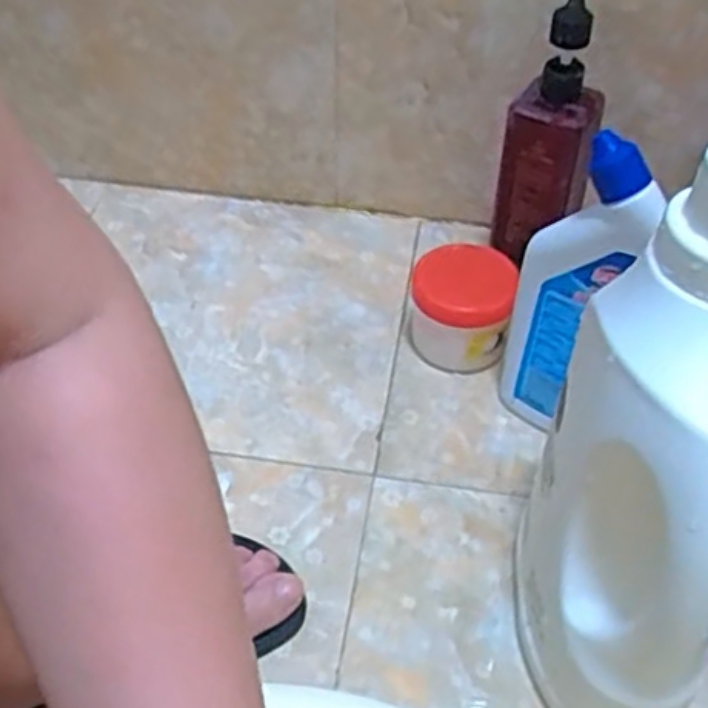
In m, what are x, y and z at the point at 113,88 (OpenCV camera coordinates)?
(-0.211, -0.232, 0.798)

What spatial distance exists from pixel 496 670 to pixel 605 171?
302 millimetres

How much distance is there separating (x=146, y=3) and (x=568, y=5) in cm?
33.3

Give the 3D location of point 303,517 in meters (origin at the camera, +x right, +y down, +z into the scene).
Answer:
(-0.034, 0.110, 0.608)

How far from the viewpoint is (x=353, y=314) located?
750 millimetres

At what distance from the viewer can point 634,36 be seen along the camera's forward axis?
2.304 ft

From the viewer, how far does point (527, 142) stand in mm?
689

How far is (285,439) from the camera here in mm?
658

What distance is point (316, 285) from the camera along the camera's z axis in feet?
2.568

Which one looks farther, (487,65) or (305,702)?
(487,65)

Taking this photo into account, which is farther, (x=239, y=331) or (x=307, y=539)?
(x=239, y=331)

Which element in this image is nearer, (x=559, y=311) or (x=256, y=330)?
(x=559, y=311)

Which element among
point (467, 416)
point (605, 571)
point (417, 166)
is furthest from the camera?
point (417, 166)

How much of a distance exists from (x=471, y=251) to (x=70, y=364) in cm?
46.7

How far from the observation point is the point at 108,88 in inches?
31.48

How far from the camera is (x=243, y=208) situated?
0.845 metres

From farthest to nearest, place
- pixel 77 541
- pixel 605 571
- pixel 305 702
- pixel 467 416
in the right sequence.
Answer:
pixel 467 416
pixel 605 571
pixel 305 702
pixel 77 541

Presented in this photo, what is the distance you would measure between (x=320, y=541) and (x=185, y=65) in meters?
0.425

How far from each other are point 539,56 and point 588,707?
0.469m

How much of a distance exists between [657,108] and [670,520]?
46.0 centimetres

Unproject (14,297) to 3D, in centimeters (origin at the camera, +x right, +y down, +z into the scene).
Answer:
(-9.5, -1.6, 25.5)

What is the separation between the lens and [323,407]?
0.677 metres

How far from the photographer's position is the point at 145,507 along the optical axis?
276mm
